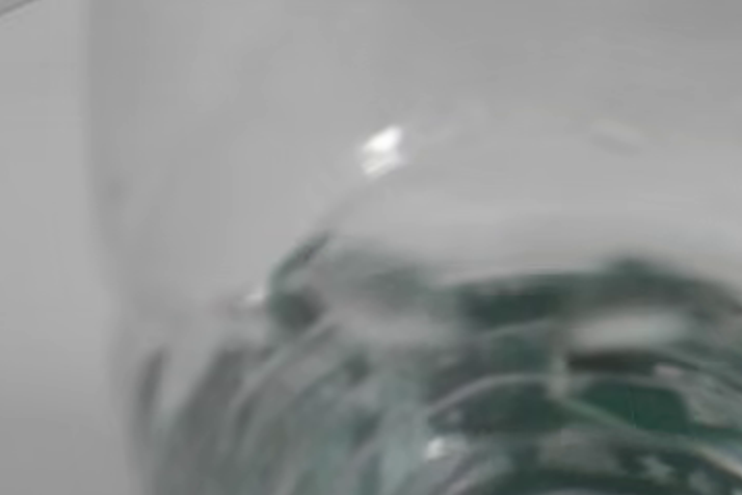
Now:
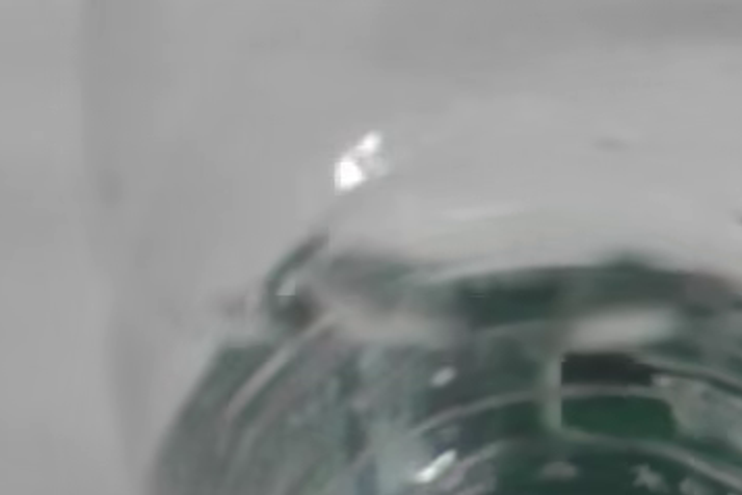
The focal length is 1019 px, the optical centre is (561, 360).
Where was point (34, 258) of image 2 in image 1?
[173, 233]
